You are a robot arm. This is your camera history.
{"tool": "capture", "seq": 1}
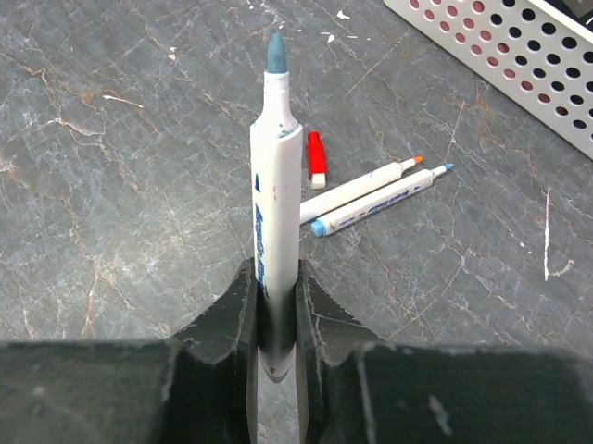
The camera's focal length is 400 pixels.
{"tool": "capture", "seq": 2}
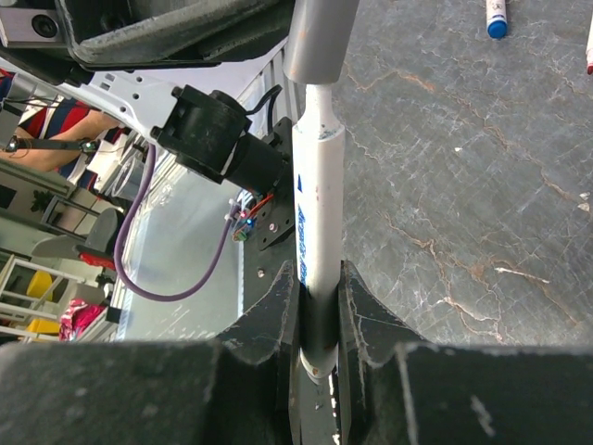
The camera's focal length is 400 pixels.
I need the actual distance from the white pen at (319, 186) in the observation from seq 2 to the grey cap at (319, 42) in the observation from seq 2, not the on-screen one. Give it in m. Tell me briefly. It comes to 0.032 m.
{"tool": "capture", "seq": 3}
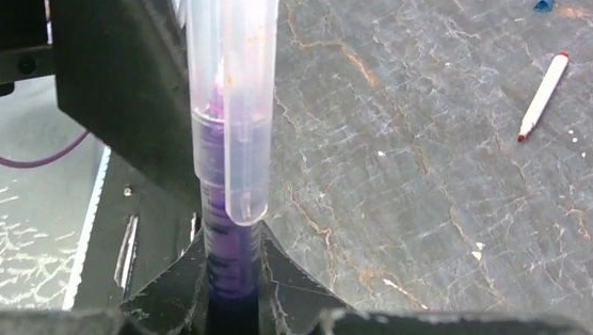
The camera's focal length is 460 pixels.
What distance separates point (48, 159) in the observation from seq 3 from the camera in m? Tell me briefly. I'd say 0.523 m.
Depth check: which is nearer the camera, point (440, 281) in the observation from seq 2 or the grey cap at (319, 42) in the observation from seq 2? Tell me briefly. The grey cap at (319, 42) in the observation from seq 2 sits closer.
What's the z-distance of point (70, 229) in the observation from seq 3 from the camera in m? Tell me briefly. Roughly 0.442 m.
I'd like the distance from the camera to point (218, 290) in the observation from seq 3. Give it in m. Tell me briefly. Depth: 0.087 m.
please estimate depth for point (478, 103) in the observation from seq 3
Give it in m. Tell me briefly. Around 0.387 m.
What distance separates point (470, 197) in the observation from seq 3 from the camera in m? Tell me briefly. Close to 0.341 m.
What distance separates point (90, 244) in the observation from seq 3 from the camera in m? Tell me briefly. 0.420 m or so.
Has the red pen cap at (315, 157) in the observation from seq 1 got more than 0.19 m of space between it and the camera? Yes
